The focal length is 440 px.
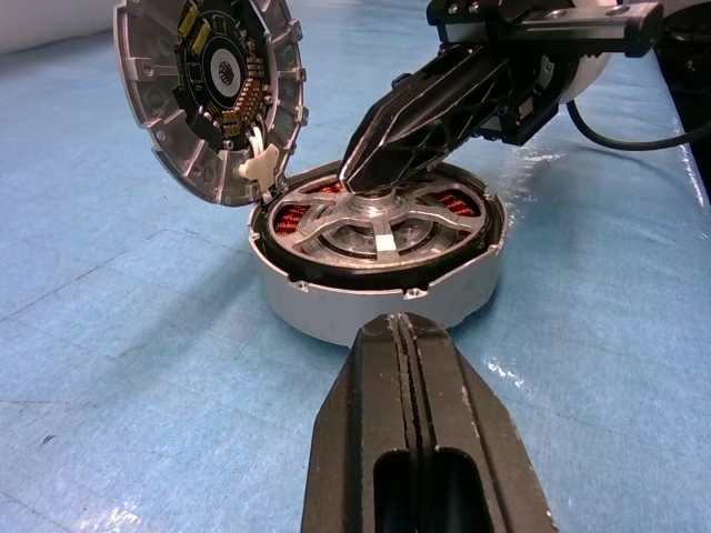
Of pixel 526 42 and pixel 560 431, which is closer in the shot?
pixel 560 431

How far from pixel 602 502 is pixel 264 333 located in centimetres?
11.4

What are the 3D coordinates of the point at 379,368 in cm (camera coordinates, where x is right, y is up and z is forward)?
(0.4, -1.7, 7.6)

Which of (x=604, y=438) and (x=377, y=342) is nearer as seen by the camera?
(x=377, y=342)

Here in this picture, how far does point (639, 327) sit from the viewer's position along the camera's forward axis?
0.156 meters

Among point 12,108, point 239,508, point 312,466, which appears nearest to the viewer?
point 312,466

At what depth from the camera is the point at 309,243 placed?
5.81 inches

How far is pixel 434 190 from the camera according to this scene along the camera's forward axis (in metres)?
0.167

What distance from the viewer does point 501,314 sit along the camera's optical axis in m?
0.163

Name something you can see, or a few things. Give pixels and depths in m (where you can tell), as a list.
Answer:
- lid (212, 96): 0.144 m
- motor housing (379, 307)
- spoked rotor (333, 234): 0.150 m

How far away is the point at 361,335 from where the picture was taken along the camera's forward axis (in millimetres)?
87

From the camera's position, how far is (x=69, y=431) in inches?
5.19

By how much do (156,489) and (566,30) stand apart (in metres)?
0.186

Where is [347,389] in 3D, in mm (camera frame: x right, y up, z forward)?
(-2, -20, 74)

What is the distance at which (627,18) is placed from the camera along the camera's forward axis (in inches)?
5.26

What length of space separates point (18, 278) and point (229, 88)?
12.8cm

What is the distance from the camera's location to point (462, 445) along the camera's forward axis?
0.061 meters

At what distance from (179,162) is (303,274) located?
0.163ft
